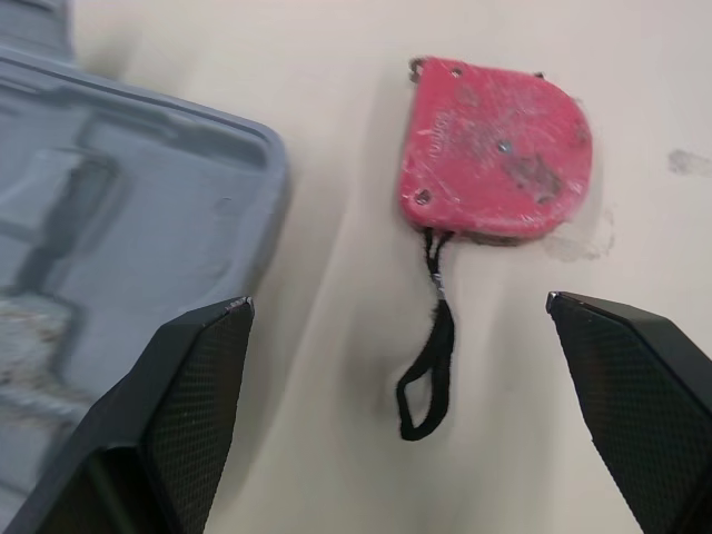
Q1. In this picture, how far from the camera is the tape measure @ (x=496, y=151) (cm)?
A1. 13.7cm.

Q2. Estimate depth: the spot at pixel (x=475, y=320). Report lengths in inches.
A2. 5.4in.

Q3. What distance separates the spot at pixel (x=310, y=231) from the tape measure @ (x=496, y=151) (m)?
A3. 0.064m.

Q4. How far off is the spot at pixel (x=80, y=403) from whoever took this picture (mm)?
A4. 124mm.

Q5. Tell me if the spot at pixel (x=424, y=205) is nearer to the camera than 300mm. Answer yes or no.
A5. Yes.

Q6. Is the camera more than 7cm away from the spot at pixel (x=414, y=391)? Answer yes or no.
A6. Yes.

